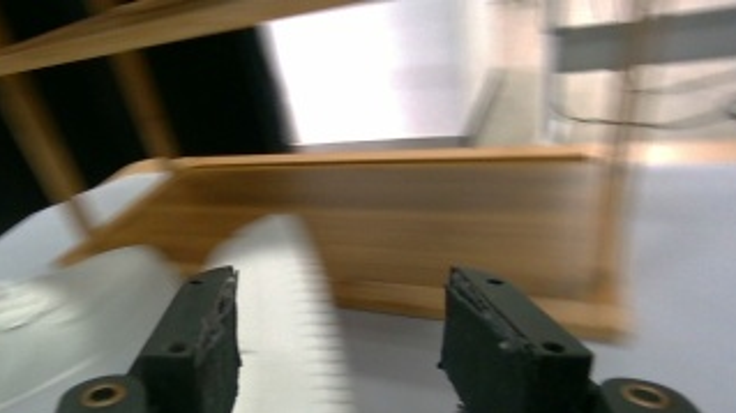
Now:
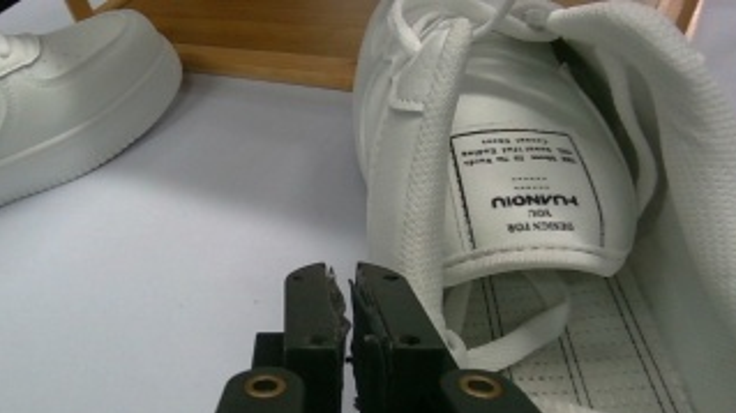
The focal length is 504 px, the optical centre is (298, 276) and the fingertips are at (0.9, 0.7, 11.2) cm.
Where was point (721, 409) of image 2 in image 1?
out of view
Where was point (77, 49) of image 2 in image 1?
[93, 290]
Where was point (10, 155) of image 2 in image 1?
[22, 393]
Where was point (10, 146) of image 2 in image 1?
[23, 385]
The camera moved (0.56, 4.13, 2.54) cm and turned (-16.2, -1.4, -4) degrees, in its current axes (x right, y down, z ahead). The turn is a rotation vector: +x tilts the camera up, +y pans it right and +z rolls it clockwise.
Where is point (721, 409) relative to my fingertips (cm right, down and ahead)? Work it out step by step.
In image 1: out of view, so can't triangulate
Estimated depth ≈ 13.0 cm
Right of the camera = (x - centre x) · depth / focal length = (721 - 298) · 13.0 / 504 = 10.9 cm
Down from the camera = (y - centre y) · depth / focal length = (409 - 276) · 13.0 / 504 = 3.4 cm
Offset = (right, down, depth) - fingertips = (10.9, 3.4, 13.0) - (0.9, 0.7, 11.2) = (10.0, 2.7, 1.8) cm
Between the fingers? no
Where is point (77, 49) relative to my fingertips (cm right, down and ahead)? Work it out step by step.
In image 1: (93, 290)
Lens distortion: small
Without the rotation = (93, 290) rotated by (16.2, 1.4, 4) degrees = (105, 131)
Parallax in y = 131 - 49 = 82 px
Pixels from centre = 131 - 276 = -145 px
Depth = (focal length · move down - pixels from centre · move ahead) / parallax = (504 · 4.13 - (-145) · 2.54) / 82 = (2081.52 - (-368.3)) / 82 = 2449.82 / 82 = 29.9 cm
Right of the camera ≈ -13.3 cm
Down from the camera ≈ -13.6 cm
Offset = (right, down, depth) - fingertips = (-13.3, -13.6, 29.9) - (0.9, 0.7, 11.2) = (-14.2, -14.3, 18.7) cm
Between the fingers? no
